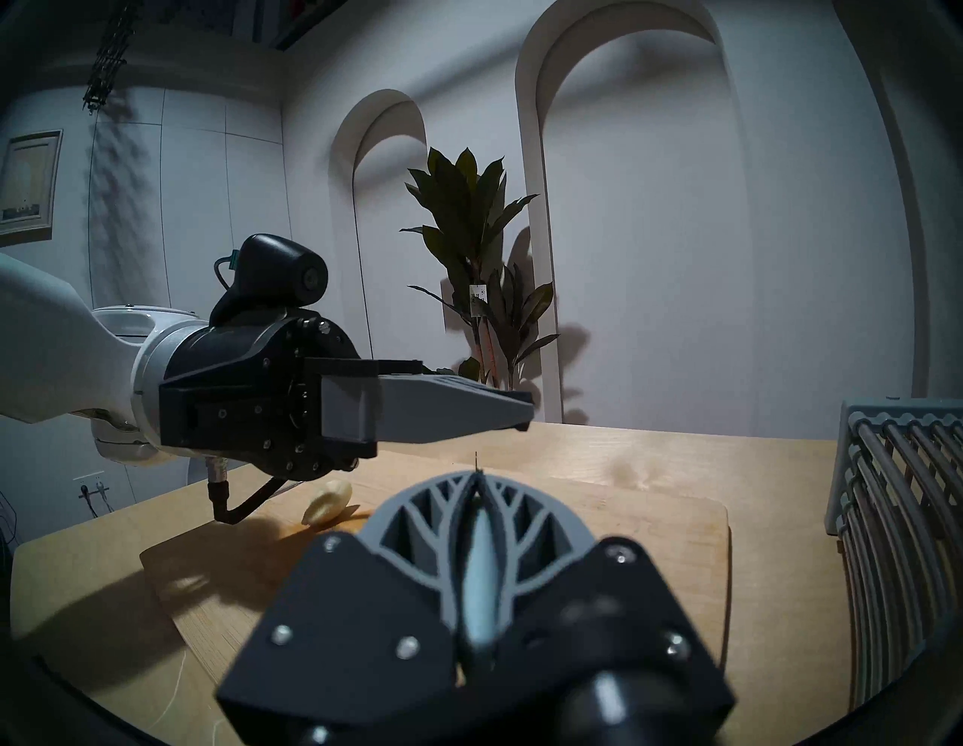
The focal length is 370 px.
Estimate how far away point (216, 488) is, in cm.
20.1
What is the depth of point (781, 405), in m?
1.067
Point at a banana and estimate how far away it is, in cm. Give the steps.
Location: (329, 501)
Edges: (313, 527), (345, 480)
Apparent size = sqrt((345 - 313)^2 + (527 - 480)^2) = 57 px
Real size ≈ 4.1 cm
Distance from the camera = focal length * real size / apparent size = 370 * 4.1 / 57 = 26.6 cm
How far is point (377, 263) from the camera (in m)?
2.255
